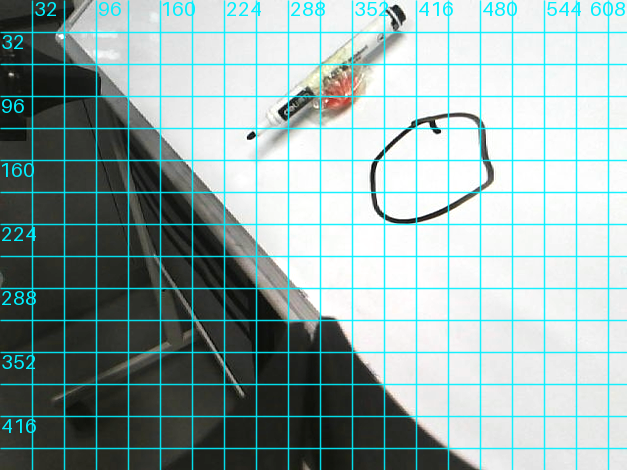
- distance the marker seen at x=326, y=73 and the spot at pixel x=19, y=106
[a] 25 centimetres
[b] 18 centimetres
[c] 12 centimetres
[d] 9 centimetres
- [a] 25 centimetres
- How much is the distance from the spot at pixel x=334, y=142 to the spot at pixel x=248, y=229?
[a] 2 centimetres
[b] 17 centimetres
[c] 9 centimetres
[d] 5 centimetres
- [c] 9 centimetres
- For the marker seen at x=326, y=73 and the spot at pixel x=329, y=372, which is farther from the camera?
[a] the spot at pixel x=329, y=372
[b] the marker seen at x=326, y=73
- [b] the marker seen at x=326, y=73
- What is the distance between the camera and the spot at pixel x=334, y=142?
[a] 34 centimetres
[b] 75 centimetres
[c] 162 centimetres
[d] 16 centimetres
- [a] 34 centimetres
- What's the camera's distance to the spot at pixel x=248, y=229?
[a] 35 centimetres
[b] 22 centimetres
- [a] 35 centimetres
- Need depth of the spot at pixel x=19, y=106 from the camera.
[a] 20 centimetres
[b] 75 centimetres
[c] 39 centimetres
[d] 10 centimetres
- [c] 39 centimetres
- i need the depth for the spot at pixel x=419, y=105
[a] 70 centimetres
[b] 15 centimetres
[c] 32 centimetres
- [c] 32 centimetres
